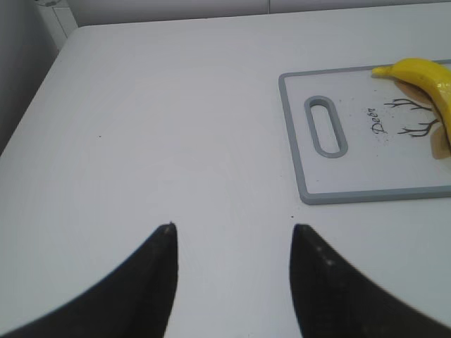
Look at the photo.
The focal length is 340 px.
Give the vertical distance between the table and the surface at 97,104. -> approximately 0.0 inches
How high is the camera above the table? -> approximately 13.1 inches
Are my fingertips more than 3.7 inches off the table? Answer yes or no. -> yes
